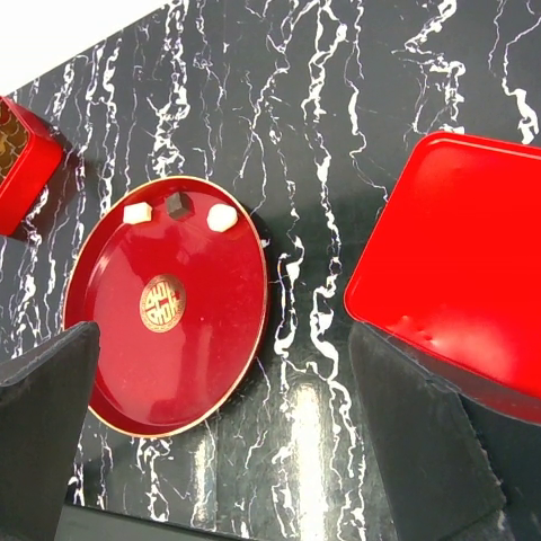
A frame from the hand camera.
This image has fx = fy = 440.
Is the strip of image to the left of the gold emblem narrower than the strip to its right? yes
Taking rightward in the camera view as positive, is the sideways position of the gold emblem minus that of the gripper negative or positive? negative
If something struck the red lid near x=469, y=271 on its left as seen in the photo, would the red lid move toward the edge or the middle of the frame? the edge
